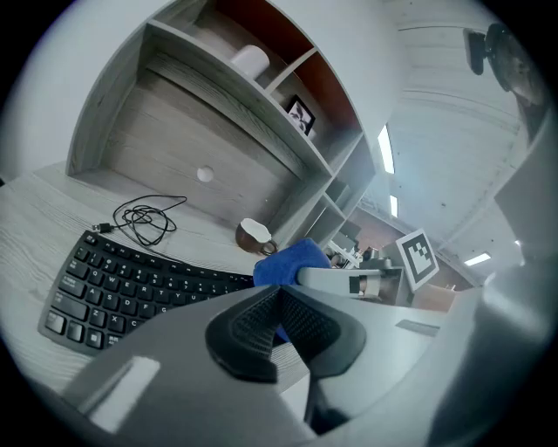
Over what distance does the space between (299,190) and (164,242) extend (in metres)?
0.45

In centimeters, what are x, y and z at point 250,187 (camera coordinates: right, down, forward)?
(-9.4, -12.0, 44.5)

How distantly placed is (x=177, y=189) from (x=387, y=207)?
5.41m

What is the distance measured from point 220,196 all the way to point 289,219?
0.832 ft

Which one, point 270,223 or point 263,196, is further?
point 270,223

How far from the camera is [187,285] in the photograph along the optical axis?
0.14 metres

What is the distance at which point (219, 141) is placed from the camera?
1.069 feet

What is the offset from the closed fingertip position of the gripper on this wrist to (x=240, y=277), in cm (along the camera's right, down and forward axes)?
(-7.3, 4.3, 10.5)

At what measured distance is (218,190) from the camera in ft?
1.30

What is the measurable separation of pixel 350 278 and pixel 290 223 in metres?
0.34

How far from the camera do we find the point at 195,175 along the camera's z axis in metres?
0.34

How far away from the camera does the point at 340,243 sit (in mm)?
2612

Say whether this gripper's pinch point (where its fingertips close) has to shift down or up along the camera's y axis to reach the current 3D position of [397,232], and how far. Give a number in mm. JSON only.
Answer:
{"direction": "down", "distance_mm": 324}

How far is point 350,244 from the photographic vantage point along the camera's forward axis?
2462mm

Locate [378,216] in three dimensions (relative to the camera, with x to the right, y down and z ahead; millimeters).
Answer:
(3783, -213, 4228)

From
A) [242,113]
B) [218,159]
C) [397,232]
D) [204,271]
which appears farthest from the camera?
[397,232]

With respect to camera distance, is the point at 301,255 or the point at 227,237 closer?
the point at 301,255

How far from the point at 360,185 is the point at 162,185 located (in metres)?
0.79

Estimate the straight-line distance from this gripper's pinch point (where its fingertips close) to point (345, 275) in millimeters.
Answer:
75

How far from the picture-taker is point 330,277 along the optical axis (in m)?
0.14

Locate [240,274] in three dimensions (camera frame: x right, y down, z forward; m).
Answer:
(-0.066, 0.094, 0.219)

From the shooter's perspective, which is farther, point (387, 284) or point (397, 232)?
point (397, 232)

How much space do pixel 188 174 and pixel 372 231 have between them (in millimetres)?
5467

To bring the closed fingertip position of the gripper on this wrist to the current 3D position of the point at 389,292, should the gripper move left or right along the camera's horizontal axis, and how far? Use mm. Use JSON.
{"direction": "right", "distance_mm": 130}

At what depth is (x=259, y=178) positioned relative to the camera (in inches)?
17.45

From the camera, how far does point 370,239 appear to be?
4184 millimetres

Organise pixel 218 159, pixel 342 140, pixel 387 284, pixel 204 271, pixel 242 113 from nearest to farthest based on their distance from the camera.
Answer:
pixel 387 284, pixel 204 271, pixel 242 113, pixel 218 159, pixel 342 140
